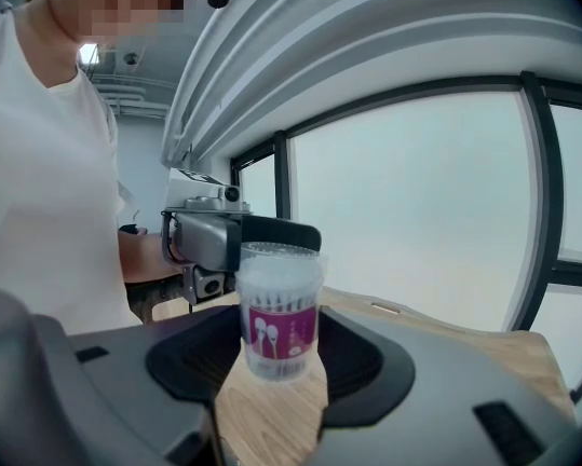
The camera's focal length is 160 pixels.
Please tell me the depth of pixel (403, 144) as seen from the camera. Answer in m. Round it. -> 0.74 m.
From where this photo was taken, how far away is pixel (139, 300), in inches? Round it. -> 66 in.
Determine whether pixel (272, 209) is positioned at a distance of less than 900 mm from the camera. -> No.
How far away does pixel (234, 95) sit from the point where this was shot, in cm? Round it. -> 97 cm.
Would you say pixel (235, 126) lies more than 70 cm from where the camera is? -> Yes.
